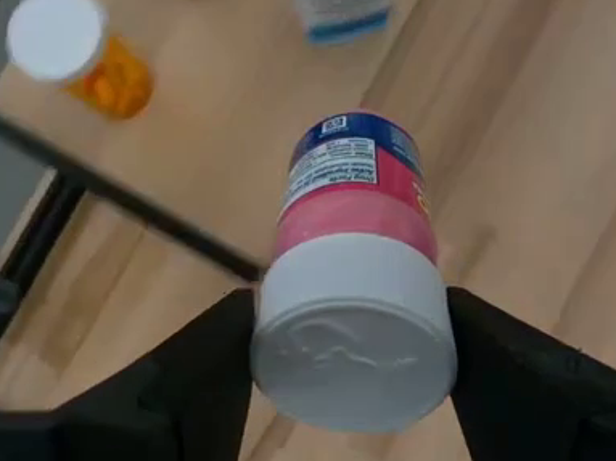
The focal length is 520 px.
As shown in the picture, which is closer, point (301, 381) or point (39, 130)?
point (301, 381)

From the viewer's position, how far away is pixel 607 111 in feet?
1.335

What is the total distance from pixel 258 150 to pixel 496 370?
0.218m

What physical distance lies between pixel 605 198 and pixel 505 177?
0.250ft

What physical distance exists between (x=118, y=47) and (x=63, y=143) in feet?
0.232

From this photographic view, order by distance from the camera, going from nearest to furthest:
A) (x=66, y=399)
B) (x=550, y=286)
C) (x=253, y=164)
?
1. (x=253, y=164)
2. (x=550, y=286)
3. (x=66, y=399)

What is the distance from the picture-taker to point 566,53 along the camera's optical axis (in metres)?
0.415

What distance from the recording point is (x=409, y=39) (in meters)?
0.430

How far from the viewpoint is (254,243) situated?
274 millimetres

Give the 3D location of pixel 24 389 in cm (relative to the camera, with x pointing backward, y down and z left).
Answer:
(-42.8, 13.2, 23.5)

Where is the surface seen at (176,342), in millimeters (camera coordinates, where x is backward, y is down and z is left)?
(-79, 17, 20)

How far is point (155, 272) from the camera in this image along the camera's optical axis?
0.429 m

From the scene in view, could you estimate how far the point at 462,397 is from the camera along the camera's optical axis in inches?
3.66

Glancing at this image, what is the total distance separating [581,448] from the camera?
61 mm

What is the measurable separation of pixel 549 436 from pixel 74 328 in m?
0.430

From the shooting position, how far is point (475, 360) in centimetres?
8.8

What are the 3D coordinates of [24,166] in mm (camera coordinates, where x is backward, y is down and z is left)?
(-1337, -166, 733)

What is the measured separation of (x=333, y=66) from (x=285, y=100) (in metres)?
0.032

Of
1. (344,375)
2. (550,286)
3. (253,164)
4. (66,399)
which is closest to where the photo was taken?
(344,375)

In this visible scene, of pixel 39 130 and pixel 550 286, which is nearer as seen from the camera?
pixel 39 130

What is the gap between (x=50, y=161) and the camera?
254 millimetres

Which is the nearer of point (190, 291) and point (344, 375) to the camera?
point (344, 375)

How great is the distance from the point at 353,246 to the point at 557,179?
1.198ft
